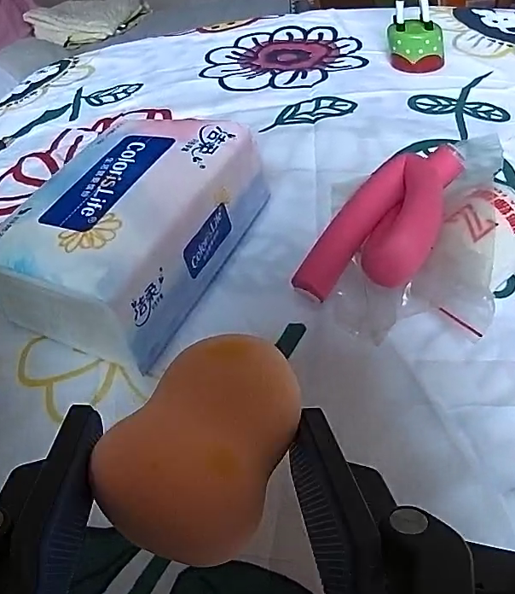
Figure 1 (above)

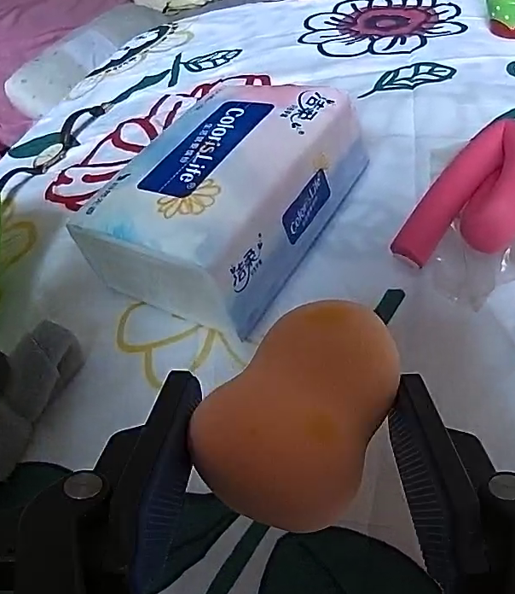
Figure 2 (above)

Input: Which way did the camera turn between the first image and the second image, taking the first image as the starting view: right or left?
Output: left
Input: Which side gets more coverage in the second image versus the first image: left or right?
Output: left
